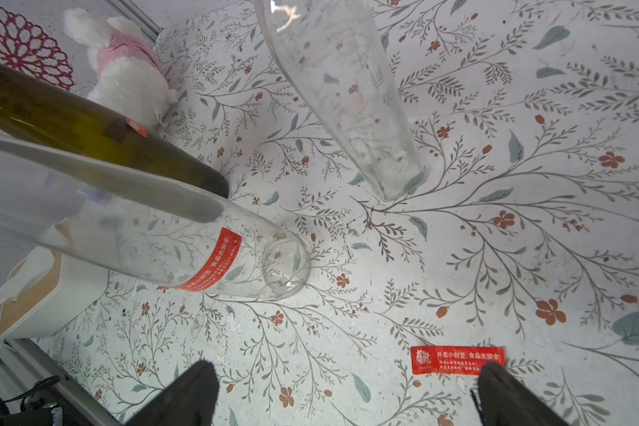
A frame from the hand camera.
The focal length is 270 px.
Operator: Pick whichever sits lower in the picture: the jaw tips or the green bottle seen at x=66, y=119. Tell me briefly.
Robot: The jaw tips are lower in the picture.
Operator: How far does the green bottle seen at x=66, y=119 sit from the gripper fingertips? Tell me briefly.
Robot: The gap is 33.8 cm.
